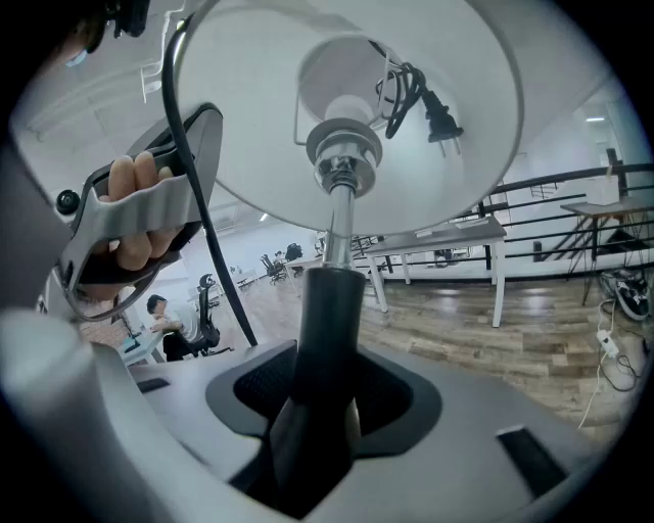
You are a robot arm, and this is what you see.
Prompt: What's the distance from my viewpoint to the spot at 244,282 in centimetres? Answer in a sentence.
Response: The spot at 244,282 sits about 503.3 centimeters away.

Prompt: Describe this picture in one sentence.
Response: A fisheye view shows a lamp with a pale round shade and a metal stem close to the camera, with a hand in a gripper's handle at the left and an office with white tables, a wood-look floor and a seated person behind.

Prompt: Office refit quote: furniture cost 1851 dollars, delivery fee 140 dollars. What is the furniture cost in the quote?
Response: The furniture cost is 1851 dollars.

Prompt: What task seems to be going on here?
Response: Someone seems to be using a hand-held gripper to handle a lamp.

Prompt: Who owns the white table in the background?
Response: Can't tell from the photo.

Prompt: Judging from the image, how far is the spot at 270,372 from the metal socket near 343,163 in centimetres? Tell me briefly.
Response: Around 13.5 centimeters, point to point.

